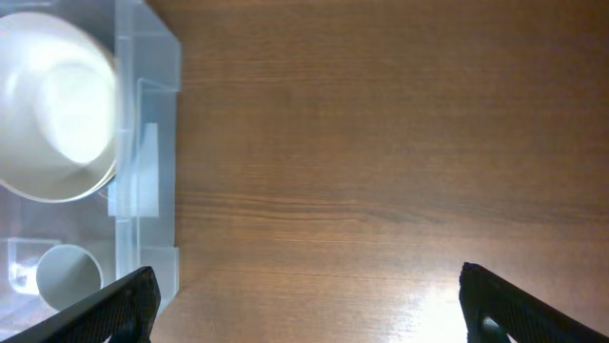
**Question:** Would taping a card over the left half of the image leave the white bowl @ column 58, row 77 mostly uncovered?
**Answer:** No

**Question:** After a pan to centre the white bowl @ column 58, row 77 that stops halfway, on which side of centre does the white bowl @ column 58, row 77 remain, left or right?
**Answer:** Left

